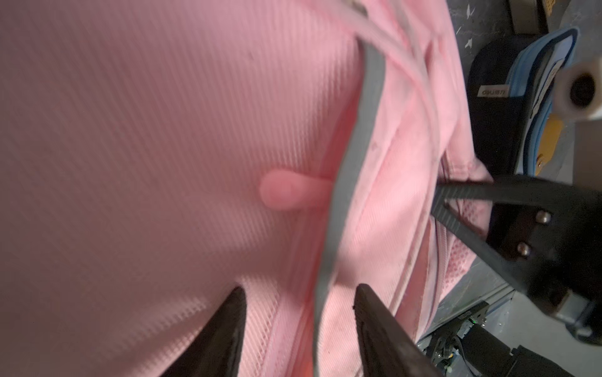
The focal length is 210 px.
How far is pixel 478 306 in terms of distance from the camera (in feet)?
1.390

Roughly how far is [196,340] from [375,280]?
109mm

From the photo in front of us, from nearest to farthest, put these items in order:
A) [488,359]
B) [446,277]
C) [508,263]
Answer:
[508,263], [446,277], [488,359]

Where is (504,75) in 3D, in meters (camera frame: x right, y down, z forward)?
(0.177, -0.084, 0.182)

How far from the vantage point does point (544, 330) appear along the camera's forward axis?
51.9cm

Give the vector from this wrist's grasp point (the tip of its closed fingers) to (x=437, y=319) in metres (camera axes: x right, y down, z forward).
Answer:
(0.226, 0.164, 0.251)

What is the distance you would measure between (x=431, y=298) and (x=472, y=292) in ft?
1.122

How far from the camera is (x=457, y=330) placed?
379mm

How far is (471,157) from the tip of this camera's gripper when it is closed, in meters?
0.146

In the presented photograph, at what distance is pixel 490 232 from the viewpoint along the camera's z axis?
158mm

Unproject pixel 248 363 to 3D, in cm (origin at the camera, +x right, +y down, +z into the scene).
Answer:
(-3.1, 10.2, 12.4)

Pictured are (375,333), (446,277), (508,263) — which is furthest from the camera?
(446,277)

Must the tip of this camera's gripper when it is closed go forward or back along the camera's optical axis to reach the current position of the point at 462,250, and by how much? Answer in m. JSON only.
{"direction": "forward", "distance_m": 0.067}

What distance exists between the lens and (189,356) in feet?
0.208

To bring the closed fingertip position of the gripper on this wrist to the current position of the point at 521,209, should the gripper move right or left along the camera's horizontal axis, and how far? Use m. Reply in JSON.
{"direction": "right", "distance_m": 0.148}

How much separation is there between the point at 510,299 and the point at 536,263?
64.3cm

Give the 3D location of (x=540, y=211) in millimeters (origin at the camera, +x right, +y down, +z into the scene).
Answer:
(149, 19, 131)

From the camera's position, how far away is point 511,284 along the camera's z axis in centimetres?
13.7

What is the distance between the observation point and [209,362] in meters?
0.064

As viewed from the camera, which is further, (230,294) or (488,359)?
(488,359)

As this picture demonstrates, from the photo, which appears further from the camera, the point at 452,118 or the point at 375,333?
the point at 452,118

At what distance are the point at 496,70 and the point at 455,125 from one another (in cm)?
11.9

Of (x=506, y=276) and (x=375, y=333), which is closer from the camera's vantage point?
(x=375, y=333)

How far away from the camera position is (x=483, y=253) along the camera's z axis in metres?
0.143

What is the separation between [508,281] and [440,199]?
63mm

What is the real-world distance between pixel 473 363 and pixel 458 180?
410mm

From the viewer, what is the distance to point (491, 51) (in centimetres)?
19.8
